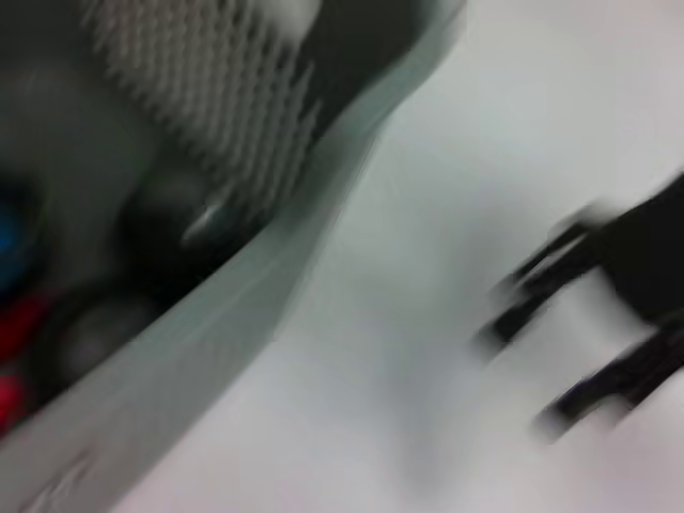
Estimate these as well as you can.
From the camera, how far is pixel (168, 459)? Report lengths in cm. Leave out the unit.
33.2

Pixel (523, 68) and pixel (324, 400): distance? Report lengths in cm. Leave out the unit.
37.5

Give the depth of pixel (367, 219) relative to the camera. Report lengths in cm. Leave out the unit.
45.3

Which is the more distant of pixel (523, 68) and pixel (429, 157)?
pixel (523, 68)

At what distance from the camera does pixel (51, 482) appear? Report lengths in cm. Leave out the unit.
19.3

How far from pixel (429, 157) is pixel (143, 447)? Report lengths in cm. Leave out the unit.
32.0

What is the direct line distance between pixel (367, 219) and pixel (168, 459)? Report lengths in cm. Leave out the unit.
20.7

